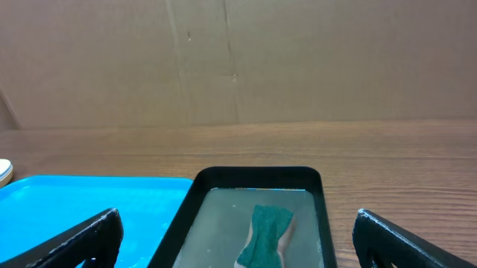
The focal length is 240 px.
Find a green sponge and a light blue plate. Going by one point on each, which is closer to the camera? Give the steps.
Green sponge: pixel (272, 224), depth ≈ 29.2 cm
Light blue plate: pixel (48, 202), depth ≈ 43.4 cm
Compare the depths: 29.2 < 43.4
Answer: green sponge
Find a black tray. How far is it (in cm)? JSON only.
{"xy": [219, 177], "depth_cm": 40.1}
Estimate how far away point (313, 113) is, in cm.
60.3
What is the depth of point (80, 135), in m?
0.728
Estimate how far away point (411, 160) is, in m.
0.419
